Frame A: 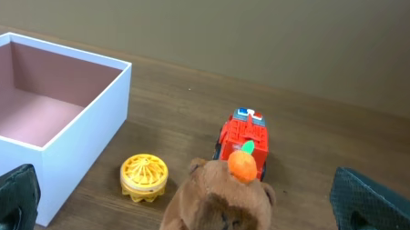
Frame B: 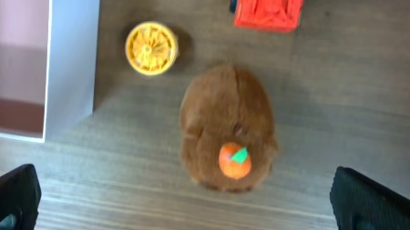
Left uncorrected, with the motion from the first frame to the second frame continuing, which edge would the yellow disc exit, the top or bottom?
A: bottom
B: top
B
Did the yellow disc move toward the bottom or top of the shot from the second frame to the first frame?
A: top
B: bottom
B
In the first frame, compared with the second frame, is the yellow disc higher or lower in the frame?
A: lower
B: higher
A
